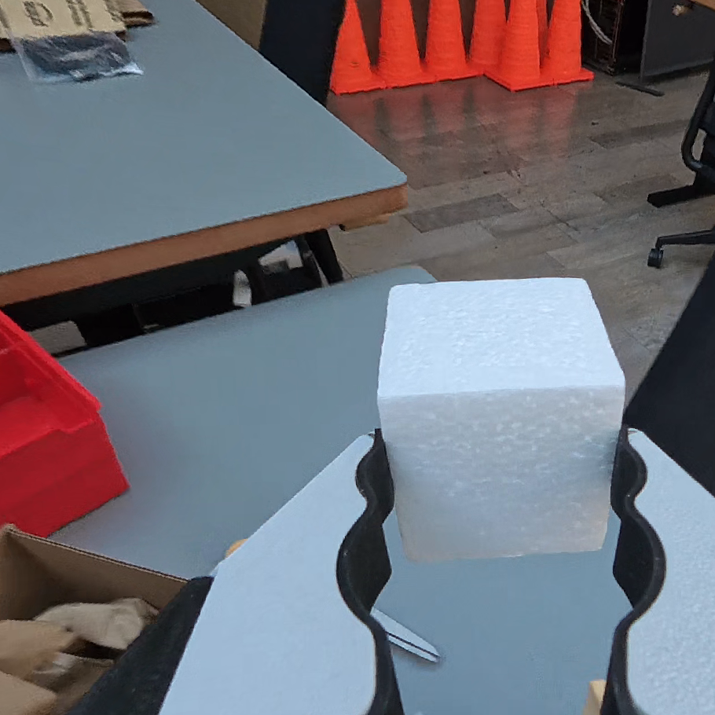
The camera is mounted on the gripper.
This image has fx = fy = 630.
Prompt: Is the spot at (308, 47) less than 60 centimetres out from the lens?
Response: No

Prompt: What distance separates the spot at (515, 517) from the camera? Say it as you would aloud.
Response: Fourteen centimetres

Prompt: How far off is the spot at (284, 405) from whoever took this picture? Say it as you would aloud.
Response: Seventy centimetres

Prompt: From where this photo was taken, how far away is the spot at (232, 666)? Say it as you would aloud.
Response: Eight centimetres

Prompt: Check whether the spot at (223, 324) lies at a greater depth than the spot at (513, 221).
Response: No

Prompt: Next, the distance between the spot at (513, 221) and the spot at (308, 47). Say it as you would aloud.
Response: One hundred fifty centimetres

